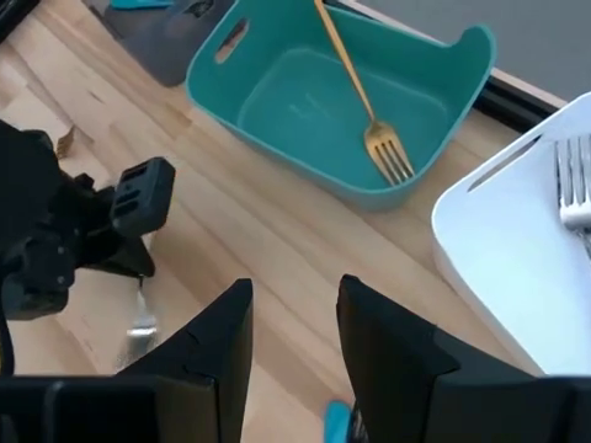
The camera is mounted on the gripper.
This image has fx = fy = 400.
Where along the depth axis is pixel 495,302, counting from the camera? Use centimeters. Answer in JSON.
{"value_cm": 28.7}
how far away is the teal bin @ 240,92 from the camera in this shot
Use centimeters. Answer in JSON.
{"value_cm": 37.3}
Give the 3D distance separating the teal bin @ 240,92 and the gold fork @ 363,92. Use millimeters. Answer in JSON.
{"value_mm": 114}
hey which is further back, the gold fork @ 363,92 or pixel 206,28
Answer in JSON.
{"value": "pixel 206,28"}
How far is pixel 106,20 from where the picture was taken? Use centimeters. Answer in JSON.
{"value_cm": 47.3}
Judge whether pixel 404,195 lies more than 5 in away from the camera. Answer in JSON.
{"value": true}
